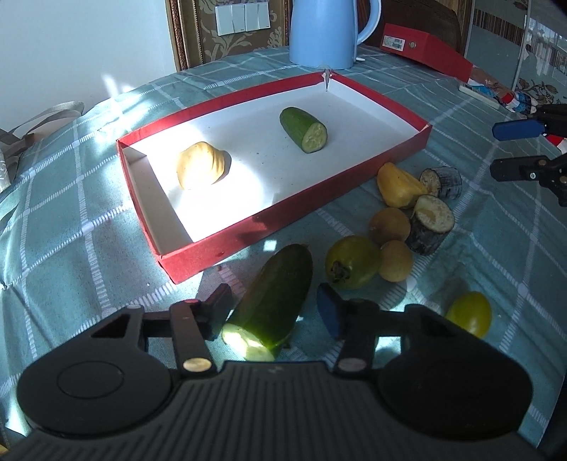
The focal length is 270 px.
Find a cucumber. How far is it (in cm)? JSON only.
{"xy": [260, 324], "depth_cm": 12.4}
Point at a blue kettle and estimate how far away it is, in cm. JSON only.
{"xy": [325, 37], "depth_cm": 43.7}
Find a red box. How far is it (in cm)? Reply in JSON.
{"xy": [422, 47], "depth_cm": 50.9}
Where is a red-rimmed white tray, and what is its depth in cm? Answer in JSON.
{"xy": [272, 183], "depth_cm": 23.4}
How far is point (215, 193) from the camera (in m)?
0.226
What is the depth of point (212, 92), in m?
0.391
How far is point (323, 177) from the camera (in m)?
0.240
